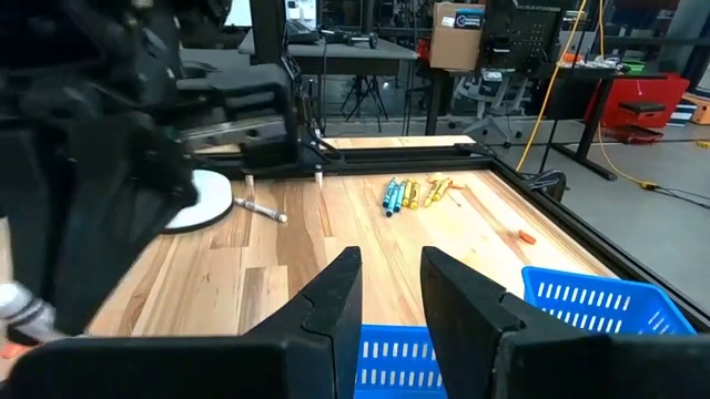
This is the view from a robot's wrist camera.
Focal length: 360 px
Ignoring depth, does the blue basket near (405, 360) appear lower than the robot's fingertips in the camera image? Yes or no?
Yes.

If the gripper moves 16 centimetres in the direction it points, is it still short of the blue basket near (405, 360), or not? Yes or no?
No.

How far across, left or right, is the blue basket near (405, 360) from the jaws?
For the blue basket near (405, 360): 2.0 centimetres to the right.

